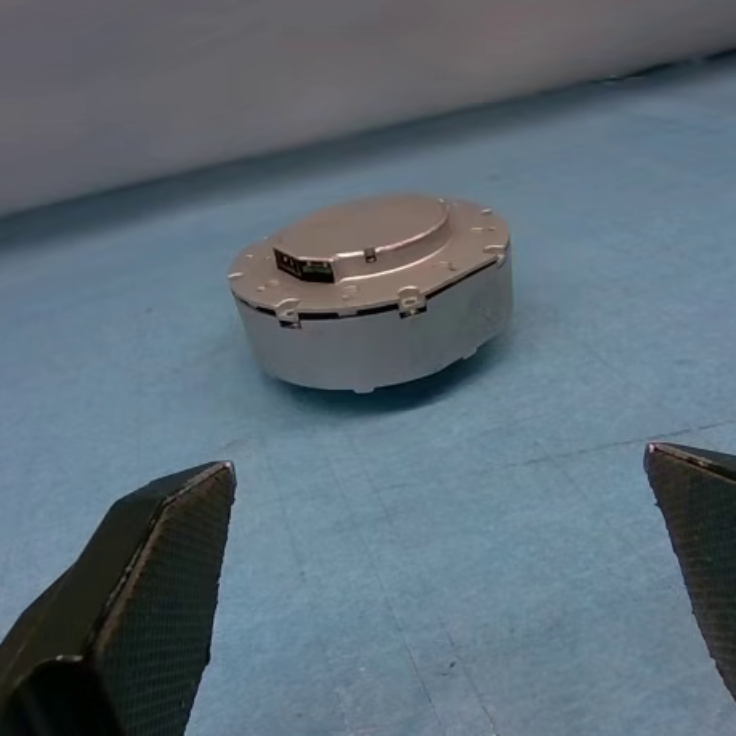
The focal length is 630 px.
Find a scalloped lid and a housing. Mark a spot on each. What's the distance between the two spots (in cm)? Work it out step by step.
Scalloped lid: at (372, 241), depth ≈ 19.5 cm
Housing: at (380, 329), depth ≈ 18.5 cm
Difference in the image plane ≈ 2.9 cm
Depth difference = 19.5 - 18.5 = 1.0 cm
Distance = √(difference in the image plane² + depth difference²) = √(2.9² + 1.0²) = 3.1 cm
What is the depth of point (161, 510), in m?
0.078
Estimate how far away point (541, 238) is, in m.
0.296
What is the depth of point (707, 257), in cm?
25.7
